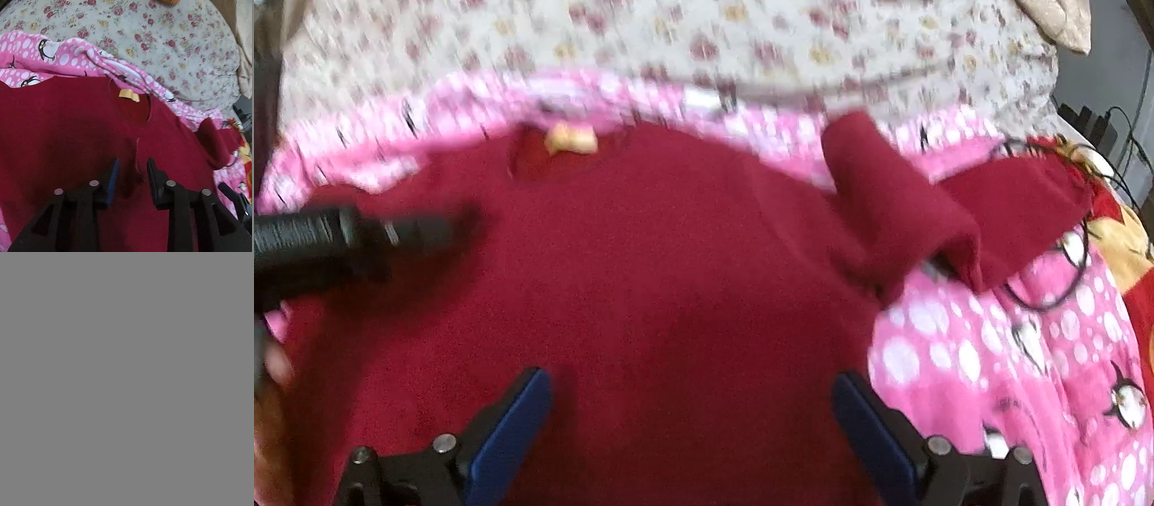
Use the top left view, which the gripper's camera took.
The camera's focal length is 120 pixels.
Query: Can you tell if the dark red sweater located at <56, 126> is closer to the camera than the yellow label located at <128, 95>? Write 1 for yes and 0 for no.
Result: 1
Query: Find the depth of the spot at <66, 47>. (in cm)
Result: approximately 16.3 centimetres
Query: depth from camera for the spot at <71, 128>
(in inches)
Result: approximately 5.5 inches
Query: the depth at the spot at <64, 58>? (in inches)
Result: approximately 6.9 inches
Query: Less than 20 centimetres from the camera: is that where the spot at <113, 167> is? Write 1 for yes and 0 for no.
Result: 1
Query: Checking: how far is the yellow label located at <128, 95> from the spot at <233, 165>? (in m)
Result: approximately 0.429 metres
